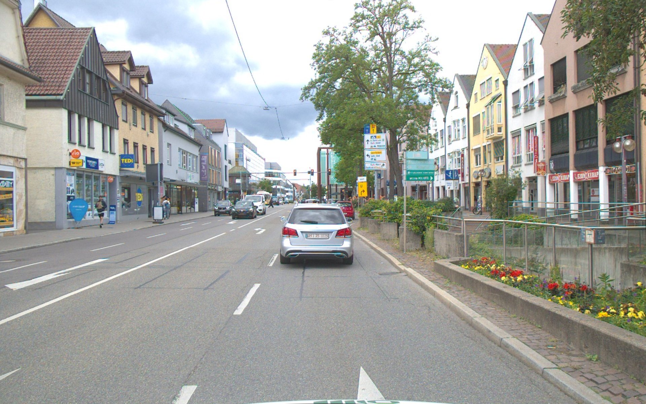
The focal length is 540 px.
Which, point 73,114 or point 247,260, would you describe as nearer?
point 247,260

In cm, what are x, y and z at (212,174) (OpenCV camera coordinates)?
(-1599, -318, 7513)

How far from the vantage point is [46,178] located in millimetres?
29387

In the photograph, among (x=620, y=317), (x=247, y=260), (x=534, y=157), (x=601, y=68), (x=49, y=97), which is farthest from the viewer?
(x=534, y=157)

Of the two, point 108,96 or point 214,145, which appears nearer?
point 108,96

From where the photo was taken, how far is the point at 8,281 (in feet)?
35.2

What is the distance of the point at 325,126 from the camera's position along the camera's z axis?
130ft

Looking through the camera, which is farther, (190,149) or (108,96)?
(190,149)

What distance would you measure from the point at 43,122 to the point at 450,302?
1096 inches

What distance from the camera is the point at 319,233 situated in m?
12.5

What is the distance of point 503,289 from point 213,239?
1535cm

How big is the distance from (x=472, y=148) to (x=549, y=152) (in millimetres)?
25042

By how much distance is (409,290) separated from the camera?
955 centimetres

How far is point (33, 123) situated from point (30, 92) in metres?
1.73

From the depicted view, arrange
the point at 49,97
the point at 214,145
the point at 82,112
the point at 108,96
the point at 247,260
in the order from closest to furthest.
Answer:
the point at 247,260 → the point at 49,97 → the point at 82,112 → the point at 108,96 → the point at 214,145

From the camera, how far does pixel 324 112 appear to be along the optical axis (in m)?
43.6

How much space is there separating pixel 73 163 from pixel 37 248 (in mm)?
11506

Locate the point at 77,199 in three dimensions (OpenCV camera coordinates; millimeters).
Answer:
(-14125, 57, 30611)

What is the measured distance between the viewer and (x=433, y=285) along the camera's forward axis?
944 cm

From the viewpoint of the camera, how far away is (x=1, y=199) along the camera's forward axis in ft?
76.7

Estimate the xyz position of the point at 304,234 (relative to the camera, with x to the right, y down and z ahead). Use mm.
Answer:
(-532, 785, 12400)

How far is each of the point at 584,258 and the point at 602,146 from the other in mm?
12096

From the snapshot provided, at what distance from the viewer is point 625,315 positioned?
5.71 metres
